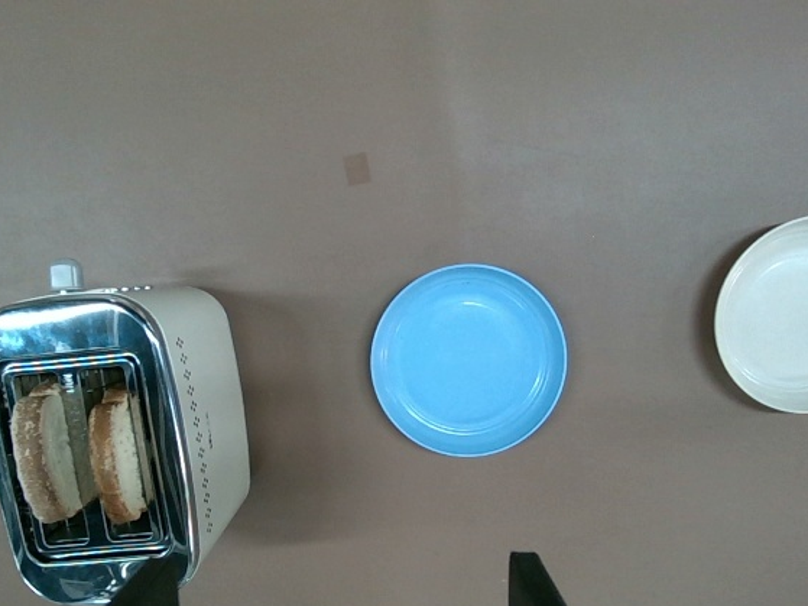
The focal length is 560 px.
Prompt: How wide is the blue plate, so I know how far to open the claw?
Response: Approximately 201 millimeters.

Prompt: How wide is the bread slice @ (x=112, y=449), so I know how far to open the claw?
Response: Approximately 34 millimeters.

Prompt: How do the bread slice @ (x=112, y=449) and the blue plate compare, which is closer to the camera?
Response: It looks like the bread slice is nearer.

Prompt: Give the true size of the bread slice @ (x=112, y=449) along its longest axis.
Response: It's 96 millimeters long.

